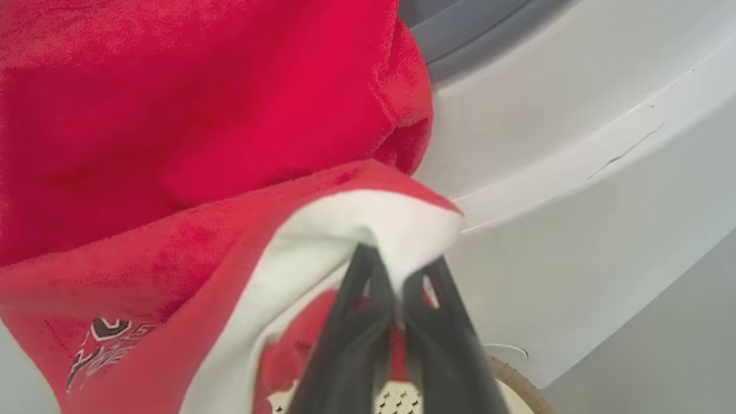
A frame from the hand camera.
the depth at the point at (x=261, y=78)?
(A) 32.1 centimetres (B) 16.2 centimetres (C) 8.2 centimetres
B
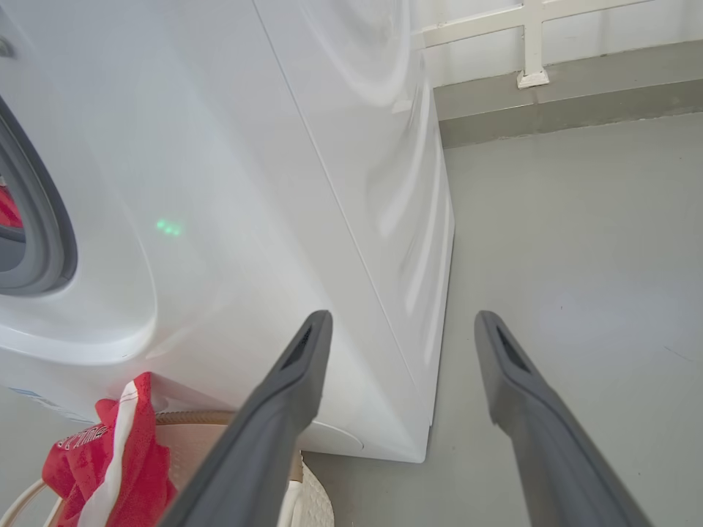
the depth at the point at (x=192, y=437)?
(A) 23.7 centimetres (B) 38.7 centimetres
B
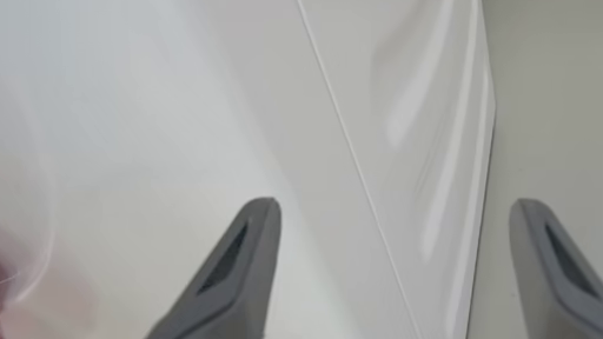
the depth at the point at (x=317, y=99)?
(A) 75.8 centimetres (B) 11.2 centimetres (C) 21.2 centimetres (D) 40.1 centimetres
C
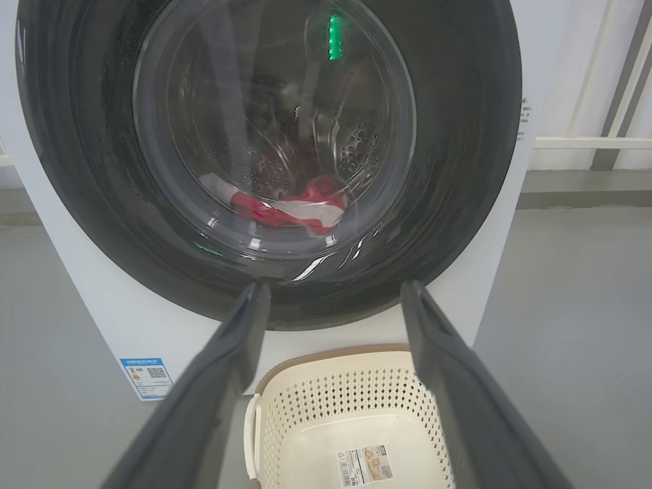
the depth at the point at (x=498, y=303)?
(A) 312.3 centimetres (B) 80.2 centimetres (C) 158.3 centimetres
B
